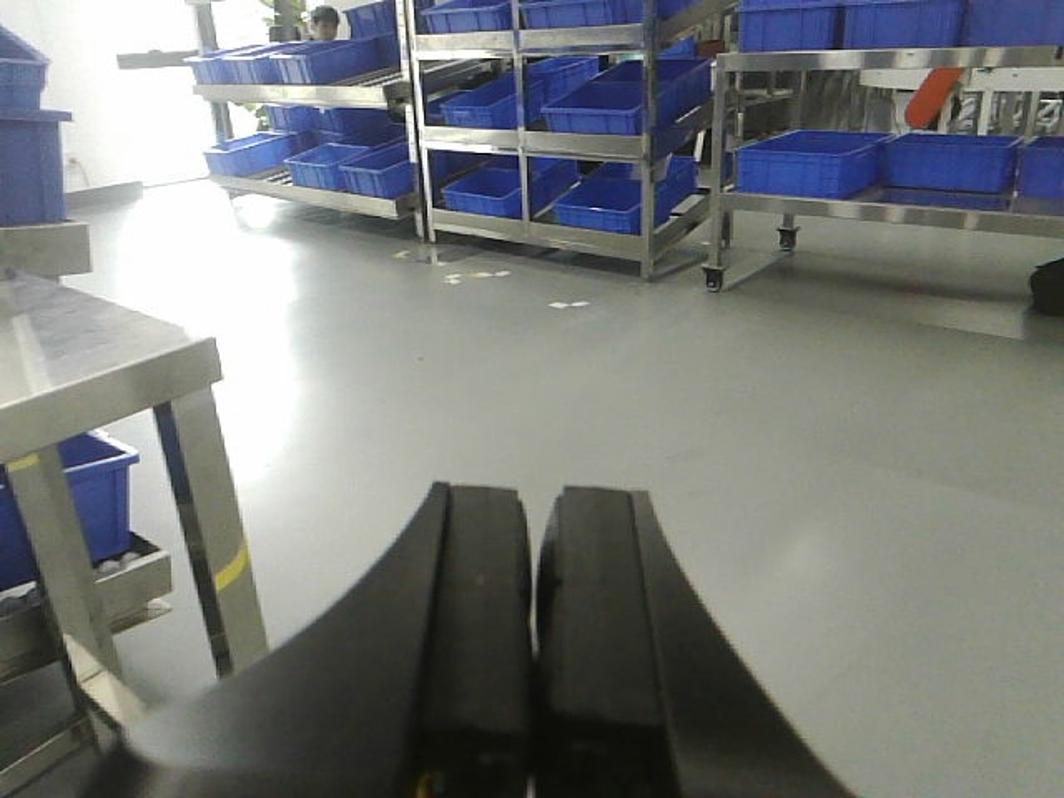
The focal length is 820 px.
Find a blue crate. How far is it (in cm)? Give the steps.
Pixel: (976, 165)
Opposite edges: (950, 189), (953, 134)
Size in pixels = sqrt((953 - 950)^2 + (189 - 134)^2) = 55 px
Actual size: about 18.6 cm
Depth = focal length * actual size / size in pixels = 820 * 18.6 / 55 = 277.3 cm
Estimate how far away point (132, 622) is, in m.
1.350
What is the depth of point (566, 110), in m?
3.234
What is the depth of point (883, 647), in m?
1.335
